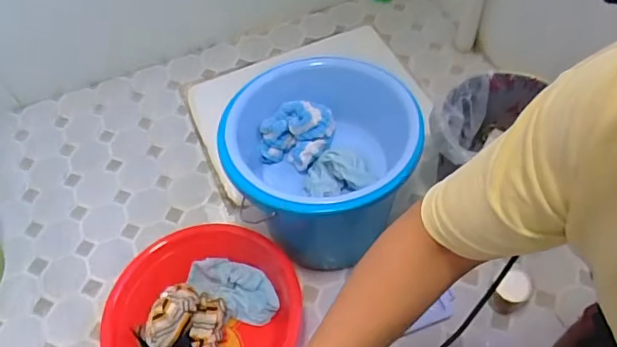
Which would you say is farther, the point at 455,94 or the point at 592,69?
the point at 455,94

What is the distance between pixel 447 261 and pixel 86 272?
83.1 cm

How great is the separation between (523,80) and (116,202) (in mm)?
878

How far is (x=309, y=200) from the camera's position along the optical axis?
2.409ft

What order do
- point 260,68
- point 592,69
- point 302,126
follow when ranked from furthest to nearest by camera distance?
1. point 260,68
2. point 302,126
3. point 592,69

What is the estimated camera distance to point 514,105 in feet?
3.130

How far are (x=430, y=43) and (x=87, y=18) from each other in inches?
41.57

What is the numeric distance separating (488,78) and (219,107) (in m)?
0.670

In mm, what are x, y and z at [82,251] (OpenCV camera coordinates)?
(-474, 163, 1052)

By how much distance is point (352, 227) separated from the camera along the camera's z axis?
95.1 centimetres

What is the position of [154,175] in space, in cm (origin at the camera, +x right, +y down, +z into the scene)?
(-35.5, 0.6, 115.4)

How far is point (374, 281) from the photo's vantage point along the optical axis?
0.447 meters

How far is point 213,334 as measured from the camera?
90.2 centimetres

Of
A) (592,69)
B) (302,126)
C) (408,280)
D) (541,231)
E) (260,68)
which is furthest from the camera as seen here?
(260,68)

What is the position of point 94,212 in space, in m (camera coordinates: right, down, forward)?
(-0.470, 0.087, 1.103)

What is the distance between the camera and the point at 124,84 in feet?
4.326

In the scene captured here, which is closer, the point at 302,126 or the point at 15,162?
the point at 302,126

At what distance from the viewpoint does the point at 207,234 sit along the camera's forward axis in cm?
92.8

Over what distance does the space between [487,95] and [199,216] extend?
2.078ft

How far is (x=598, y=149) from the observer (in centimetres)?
25.8

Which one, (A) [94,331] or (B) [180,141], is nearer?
(A) [94,331]

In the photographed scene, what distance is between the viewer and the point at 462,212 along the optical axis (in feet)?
1.236

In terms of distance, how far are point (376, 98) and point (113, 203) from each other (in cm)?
62.6
